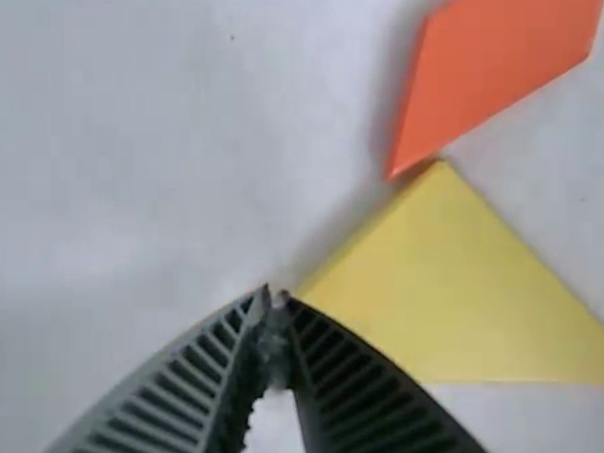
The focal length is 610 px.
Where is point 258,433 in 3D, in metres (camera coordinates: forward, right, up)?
(0.144, -0.010, -0.048)

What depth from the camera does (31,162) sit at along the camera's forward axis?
137 mm

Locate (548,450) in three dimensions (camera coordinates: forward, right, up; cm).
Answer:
(14.4, 5.7, -5.2)

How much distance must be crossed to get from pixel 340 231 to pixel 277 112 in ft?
0.10

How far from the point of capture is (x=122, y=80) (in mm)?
134

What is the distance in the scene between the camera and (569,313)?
130 mm

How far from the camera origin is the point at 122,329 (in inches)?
5.59

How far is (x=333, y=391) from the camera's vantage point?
10.1 centimetres

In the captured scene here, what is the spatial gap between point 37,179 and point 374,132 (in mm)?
76

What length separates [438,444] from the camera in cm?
8.9

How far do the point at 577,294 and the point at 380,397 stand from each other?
0.216 ft

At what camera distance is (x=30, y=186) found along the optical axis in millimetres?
137

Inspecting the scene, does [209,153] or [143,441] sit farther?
[209,153]

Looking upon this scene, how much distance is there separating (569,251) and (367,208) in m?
0.05

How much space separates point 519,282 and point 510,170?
0.082 feet

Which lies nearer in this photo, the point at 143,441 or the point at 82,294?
the point at 143,441

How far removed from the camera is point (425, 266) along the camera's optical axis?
129mm

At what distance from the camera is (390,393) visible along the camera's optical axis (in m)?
0.10

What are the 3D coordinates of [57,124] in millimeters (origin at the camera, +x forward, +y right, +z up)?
(135, -54, 23)

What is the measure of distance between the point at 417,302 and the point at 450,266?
0.034 feet

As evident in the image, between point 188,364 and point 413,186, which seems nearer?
point 188,364
